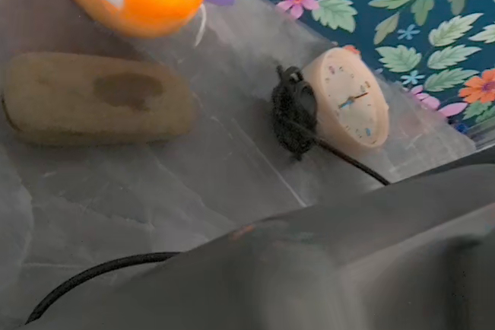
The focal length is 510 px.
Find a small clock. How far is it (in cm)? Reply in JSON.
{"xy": [346, 87], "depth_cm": 61.5}
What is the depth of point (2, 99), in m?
0.35
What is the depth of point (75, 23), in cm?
42.9
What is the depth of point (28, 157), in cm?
36.5
